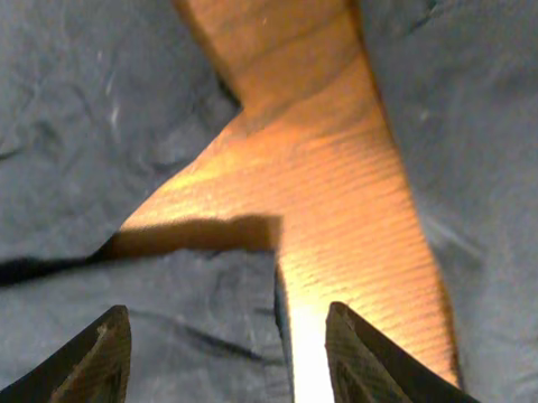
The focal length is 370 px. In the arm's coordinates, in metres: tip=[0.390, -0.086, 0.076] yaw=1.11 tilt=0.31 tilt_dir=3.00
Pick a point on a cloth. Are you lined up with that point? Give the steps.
Cloth: pixel (479, 61)
Where the gripper would land: (243, 250)
Gap right in the image ≈ 0.102 m
Gap up in the image ≈ 0.087 m
Image right, in the arm's axes = (cos(yaw), sin(yaw)) = (cos(1.11), sin(1.11)) = (0.445, 0.896)
Image up, in the arm's axes = (-sin(yaw), cos(yaw)) = (-0.896, 0.445)
Move = gap right · image right + gap up · image up = 0.102 · (0.445, 0.896) + 0.087 · (-0.896, 0.445) = (-0.033, 0.130) m
Target = tip + move = (0.390, -0.086) + (-0.033, 0.130) = (0.357, 0.044) m
Distance to move = √((-0.033)² + 0.130²) = 0.134 m
Lined up (within 0.02 m)? 0.134 ≥ 0.02, so no
